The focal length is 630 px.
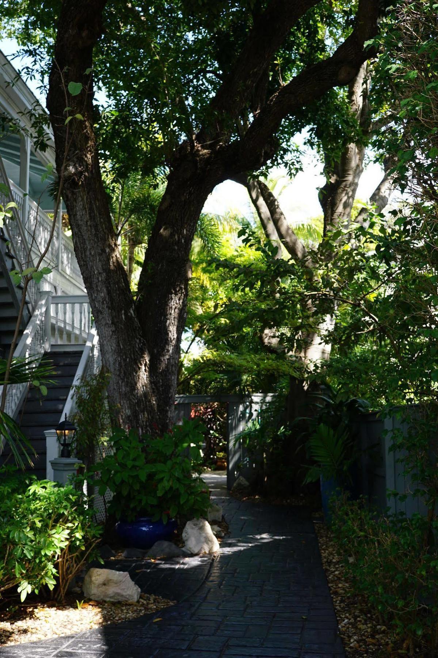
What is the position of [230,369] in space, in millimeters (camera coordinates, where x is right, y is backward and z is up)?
(232, -12906, -819)

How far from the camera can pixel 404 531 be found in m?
4.30

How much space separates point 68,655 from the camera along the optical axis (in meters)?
4.38

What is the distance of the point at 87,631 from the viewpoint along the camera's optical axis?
16.1 ft

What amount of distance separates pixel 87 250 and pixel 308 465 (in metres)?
4.39

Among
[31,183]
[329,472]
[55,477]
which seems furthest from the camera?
[31,183]

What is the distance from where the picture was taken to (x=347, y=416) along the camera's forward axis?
8969 millimetres

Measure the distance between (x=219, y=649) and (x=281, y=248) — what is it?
29.2 feet

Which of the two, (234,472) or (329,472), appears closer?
(329,472)

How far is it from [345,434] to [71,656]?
5177 millimetres

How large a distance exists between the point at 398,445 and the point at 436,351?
110 cm

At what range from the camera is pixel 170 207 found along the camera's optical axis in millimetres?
8242

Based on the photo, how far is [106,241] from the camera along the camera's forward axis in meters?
7.71

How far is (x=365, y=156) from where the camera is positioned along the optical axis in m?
15.3

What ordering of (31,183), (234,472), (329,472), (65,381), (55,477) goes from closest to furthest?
(55,477)
(329,472)
(65,381)
(234,472)
(31,183)

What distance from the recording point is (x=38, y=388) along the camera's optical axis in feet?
33.5

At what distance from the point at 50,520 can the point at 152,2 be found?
7.55m

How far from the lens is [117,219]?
52.5ft

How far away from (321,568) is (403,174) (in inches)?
184

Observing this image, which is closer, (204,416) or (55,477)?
(55,477)

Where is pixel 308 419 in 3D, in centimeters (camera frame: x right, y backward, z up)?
(152, -1068, -154)

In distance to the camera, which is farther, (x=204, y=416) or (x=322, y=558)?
(x=204, y=416)

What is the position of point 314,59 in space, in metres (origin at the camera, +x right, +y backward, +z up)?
(1.69, -11.16, 4.76)
